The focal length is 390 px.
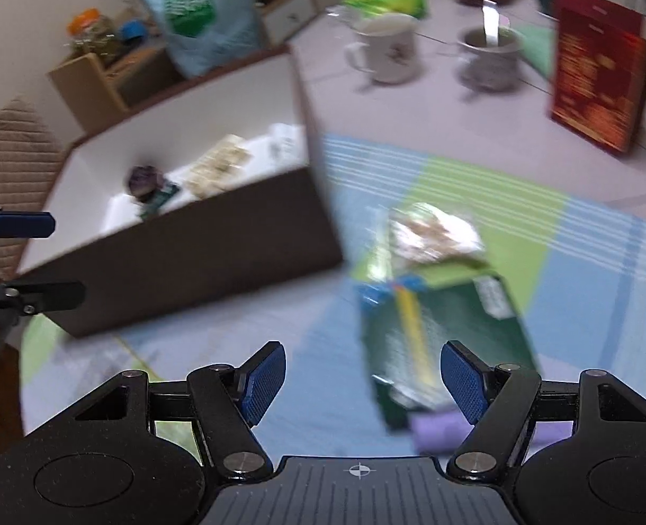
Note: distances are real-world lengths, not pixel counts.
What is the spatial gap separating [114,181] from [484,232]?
0.508m

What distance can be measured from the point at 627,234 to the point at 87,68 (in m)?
1.108

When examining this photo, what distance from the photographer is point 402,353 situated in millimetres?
257

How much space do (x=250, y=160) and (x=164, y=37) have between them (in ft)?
0.745

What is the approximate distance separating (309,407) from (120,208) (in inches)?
16.46

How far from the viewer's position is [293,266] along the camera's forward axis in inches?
13.61

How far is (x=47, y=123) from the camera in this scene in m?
1.002

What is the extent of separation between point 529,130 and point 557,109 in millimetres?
45

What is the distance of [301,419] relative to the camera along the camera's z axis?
0.927ft

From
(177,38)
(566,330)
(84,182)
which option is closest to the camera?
(566,330)

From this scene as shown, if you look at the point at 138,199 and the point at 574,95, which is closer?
the point at 574,95

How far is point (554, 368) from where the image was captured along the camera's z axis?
24.4 cm

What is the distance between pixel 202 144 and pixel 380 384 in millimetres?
406

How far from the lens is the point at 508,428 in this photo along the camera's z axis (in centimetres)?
6.6

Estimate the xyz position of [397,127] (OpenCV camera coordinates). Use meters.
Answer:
(0.088, -0.163, 0.454)

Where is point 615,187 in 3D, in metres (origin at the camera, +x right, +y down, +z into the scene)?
(0.292, -0.075, 0.314)

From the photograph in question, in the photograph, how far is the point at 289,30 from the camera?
1273 mm

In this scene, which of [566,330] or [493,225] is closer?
[566,330]

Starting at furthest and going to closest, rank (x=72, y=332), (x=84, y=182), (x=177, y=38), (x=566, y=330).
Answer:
(x=84, y=182) > (x=177, y=38) > (x=72, y=332) > (x=566, y=330)

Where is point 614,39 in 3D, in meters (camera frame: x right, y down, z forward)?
(0.261, -0.204, 0.244)

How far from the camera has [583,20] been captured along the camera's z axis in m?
0.262

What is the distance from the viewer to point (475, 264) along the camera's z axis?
0.313 m

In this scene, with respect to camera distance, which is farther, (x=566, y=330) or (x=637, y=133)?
(x=637, y=133)
